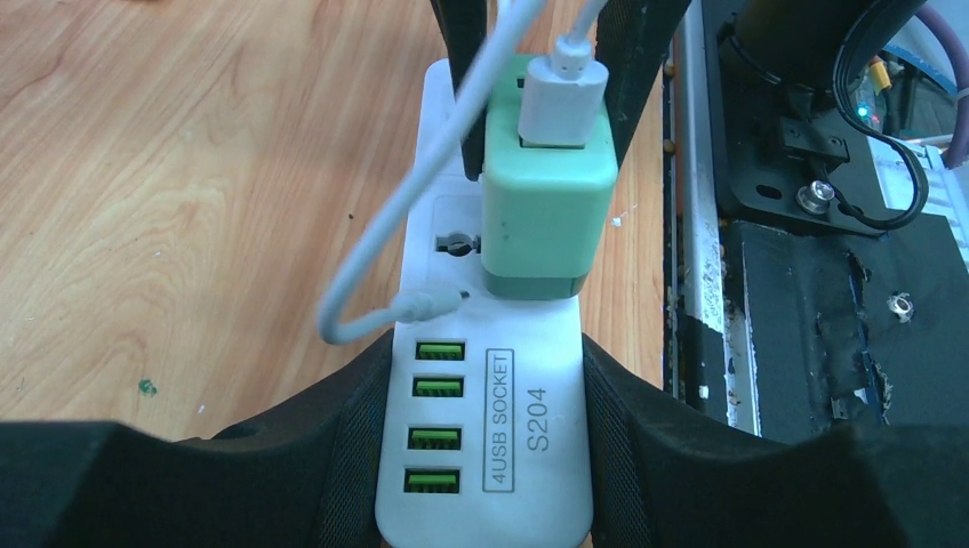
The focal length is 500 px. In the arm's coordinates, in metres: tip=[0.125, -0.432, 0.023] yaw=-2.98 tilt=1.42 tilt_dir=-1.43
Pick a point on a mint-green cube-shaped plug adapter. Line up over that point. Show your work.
Mint-green cube-shaped plug adapter: at (546, 185)
Where the gripper would land: (490, 340)
Offset right in the picture ≈ 0.003 m
Offset up in the picture ≈ 0.001 m
Picture right, in the arm's axes = (cos(yaw), sin(yaw)) = (cos(-2.98), sin(-2.98)) = (-0.987, -0.161)
Picture up, in the arm's axes = (-sin(yaw), cos(yaw)) = (0.161, -0.987)
Move = offset right × picture right + offset up × picture up = 0.003 × (-0.987, -0.161) + 0.001 × (0.161, -0.987) = (-0.003, -0.001) m
New position = tip + move = (0.125, -0.432) + (-0.003, -0.001) = (0.122, -0.433) m
Distance to move = √((-0.003)² + (-0.001)²) = 0.003 m
Lined up before moving (within 0.02 m)? 0.003 < 0.02, so yes
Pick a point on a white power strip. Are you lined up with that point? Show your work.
White power strip: at (515, 473)
Where the gripper would land: (490, 340)
Offset right in the picture ≈ 0.003 m
Offset up in the picture ≈ -0.042 m
Picture right, in the arm's axes = (cos(yaw), sin(yaw)) = (cos(-2.98), sin(-2.98)) = (-0.987, -0.161)
Picture up, in the arm's axes = (-sin(yaw), cos(yaw)) = (0.161, -0.987)
Move = offset right × picture right + offset up × picture up = 0.003 × (-0.987, -0.161) + (-0.042) × (0.161, -0.987) = (-0.010, 0.041) m
New position = tip + move = (0.125, -0.432) + (-0.010, 0.041) = (0.115, -0.391) m
Distance to move = √((-0.010)² + 0.041²) = 0.042 m
Lined up (within 0.02 m)? 0.042 ≥ 0.02, so no
